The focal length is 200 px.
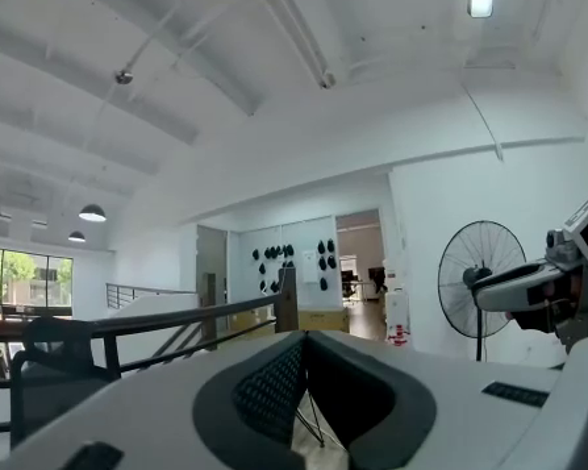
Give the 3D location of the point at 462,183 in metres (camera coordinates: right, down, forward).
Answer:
(1.410, -0.434, 1.326)

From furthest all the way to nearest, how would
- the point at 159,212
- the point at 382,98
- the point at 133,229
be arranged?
the point at 133,229
the point at 159,212
the point at 382,98

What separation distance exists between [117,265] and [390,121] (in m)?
7.150

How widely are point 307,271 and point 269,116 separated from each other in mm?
2825

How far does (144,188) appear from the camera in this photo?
4032mm

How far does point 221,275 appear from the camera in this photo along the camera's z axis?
4235mm

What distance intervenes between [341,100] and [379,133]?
25.80 inches

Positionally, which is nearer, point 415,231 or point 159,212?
point 415,231

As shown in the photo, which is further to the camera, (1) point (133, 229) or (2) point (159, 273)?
(1) point (133, 229)

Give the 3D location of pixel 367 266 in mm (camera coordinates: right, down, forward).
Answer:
(2339, 1010, 6016)

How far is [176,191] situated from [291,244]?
2.434 meters

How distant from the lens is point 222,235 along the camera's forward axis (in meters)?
4.445

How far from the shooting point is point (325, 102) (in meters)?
2.034

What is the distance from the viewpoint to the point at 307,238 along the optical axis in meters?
4.020

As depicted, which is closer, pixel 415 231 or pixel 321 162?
pixel 415 231

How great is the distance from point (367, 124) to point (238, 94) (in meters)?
1.736

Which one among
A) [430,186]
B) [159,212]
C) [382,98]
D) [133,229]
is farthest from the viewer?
[133,229]

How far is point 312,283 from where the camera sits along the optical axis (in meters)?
3.818

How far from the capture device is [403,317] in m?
2.245

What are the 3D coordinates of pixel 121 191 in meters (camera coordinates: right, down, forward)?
(-4.232, -1.059, 3.961)

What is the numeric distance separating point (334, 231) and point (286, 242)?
109.1 cm

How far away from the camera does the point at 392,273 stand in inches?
96.20

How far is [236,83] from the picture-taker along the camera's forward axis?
2.170 metres
